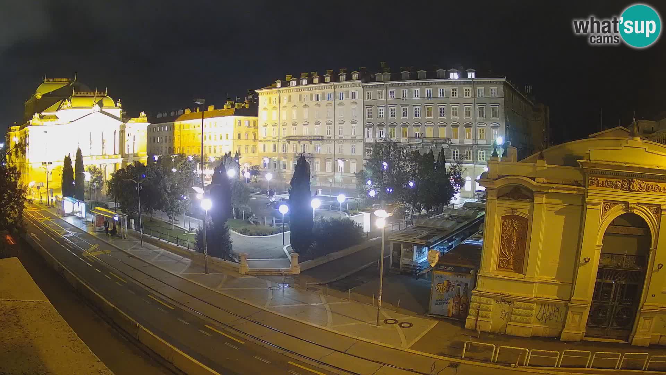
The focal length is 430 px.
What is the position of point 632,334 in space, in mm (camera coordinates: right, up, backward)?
(11699, -5724, -16906)

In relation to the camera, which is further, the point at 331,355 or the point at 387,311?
the point at 387,311

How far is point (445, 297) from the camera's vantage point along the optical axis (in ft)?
63.8

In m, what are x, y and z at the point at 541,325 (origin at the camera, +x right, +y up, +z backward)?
(8.37, -5.54, -17.34)

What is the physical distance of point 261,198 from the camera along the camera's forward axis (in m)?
58.8

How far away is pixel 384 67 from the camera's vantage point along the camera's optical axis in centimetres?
6812

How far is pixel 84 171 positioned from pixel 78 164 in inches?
72.8

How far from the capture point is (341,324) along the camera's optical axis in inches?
726

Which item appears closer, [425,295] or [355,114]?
[425,295]

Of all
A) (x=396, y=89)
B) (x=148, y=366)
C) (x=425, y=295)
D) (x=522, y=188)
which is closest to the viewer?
(x=148, y=366)

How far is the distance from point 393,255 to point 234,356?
45.1 feet

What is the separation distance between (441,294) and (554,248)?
514cm

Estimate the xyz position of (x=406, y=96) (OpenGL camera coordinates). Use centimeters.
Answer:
(1073, 1320, -6300)

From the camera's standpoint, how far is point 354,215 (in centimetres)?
4250

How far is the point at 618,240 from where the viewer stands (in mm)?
17109

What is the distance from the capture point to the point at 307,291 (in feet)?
75.0

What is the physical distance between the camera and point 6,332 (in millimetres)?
4660

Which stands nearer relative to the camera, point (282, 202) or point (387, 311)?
point (387, 311)

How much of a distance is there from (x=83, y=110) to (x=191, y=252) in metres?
62.2

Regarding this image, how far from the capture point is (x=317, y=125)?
70562 millimetres

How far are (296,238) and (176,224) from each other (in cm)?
1924

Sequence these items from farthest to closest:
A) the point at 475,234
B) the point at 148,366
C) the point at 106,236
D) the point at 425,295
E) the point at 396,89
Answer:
the point at 396,89
the point at 106,236
the point at 475,234
the point at 425,295
the point at 148,366

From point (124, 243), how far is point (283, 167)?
42.3 m
